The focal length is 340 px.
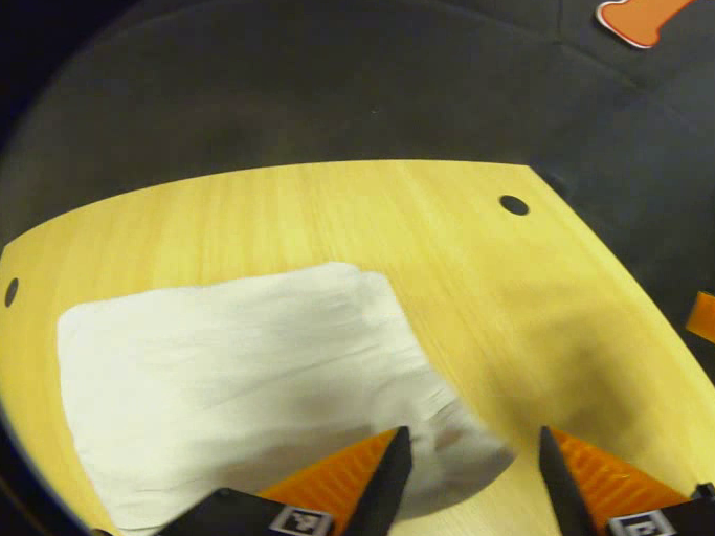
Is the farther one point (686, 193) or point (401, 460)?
point (686, 193)

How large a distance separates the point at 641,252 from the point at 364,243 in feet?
1.646

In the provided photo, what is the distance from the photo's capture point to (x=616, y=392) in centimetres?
25.8

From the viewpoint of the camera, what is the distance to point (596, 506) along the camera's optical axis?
0.056 meters

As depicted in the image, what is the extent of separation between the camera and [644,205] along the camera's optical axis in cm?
41.1

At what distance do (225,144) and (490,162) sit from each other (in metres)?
0.449

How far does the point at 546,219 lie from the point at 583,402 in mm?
334

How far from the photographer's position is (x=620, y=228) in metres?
0.473

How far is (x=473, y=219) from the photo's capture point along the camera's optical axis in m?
0.430

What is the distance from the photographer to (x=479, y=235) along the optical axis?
0.409 meters

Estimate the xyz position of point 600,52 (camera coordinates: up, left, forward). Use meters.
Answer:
(0.361, -0.285, 0.283)

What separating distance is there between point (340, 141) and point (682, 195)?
53.8 cm

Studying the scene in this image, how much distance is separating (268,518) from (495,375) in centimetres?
26.0

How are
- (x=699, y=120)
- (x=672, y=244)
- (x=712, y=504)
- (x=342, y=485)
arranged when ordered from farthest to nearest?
(x=672, y=244) → (x=699, y=120) → (x=342, y=485) → (x=712, y=504)

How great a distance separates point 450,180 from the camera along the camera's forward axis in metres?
0.494

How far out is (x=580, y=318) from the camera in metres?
0.327

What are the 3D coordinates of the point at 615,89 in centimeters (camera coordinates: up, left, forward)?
(32.9, -34.4, 32.7)

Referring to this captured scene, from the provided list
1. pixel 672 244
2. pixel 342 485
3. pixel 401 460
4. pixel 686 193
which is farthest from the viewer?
pixel 672 244

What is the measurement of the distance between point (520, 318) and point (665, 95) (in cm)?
46.3

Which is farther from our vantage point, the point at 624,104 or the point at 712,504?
the point at 624,104

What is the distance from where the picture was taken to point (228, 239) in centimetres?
37.0

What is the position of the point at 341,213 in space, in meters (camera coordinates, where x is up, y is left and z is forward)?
(0.077, 0.022, 0.417)

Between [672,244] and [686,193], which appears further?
[672,244]
